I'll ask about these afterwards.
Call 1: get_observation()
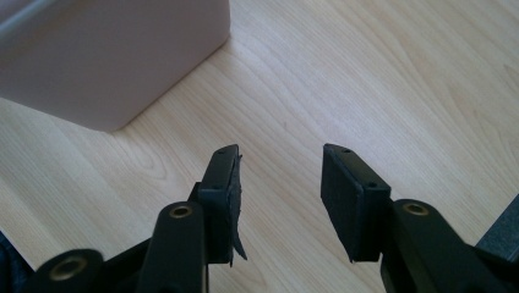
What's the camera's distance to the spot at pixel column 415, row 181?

224 millimetres

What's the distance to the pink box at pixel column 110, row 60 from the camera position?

148 millimetres

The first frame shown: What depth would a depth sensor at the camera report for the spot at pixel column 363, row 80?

237 millimetres

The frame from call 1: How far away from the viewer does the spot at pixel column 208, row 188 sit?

74 millimetres

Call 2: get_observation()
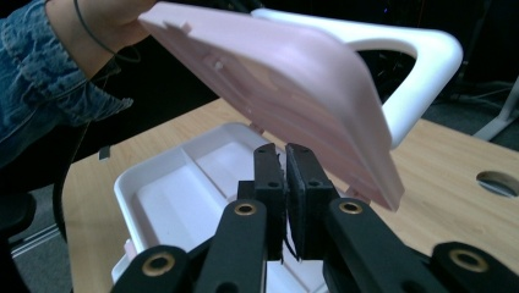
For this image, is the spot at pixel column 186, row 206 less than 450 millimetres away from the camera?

Yes

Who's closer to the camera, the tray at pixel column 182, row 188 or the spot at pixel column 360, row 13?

The tray at pixel column 182, row 188

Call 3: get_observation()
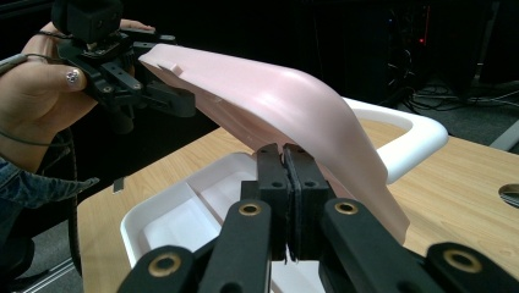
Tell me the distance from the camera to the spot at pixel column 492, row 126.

1410 millimetres

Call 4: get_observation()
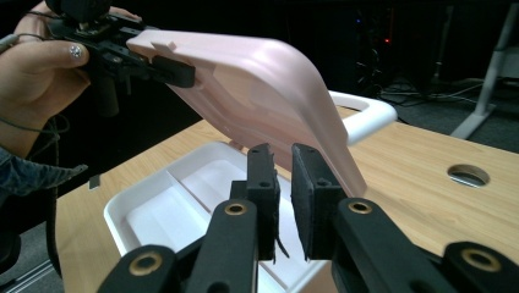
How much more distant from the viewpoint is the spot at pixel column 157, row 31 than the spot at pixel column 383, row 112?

56 millimetres

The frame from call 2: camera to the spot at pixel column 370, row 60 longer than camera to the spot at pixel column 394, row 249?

Yes

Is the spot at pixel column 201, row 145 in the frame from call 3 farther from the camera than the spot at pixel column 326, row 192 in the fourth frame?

Yes

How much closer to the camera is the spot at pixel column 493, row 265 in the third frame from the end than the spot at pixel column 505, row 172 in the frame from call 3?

319 millimetres

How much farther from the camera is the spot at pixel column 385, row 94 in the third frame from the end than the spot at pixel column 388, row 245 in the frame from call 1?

1689 millimetres

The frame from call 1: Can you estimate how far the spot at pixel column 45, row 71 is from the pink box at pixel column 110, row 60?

32 millimetres

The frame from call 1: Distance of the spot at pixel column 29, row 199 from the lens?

211 millimetres

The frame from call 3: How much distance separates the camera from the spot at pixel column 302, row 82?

99 millimetres

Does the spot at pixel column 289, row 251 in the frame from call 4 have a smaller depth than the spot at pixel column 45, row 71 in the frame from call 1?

No

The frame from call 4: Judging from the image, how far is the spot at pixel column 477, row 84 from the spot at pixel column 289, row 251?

2035 millimetres

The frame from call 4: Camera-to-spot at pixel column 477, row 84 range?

1665 millimetres

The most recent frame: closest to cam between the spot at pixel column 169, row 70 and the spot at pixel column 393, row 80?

The spot at pixel column 169, row 70

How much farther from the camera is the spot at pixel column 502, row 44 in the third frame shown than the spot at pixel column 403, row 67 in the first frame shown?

1332 millimetres

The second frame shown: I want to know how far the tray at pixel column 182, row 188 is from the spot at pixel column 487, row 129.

1672 millimetres

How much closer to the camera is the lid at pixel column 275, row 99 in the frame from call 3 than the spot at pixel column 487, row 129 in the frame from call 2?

1269 millimetres

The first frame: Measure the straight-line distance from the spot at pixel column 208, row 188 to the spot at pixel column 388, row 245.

51 millimetres

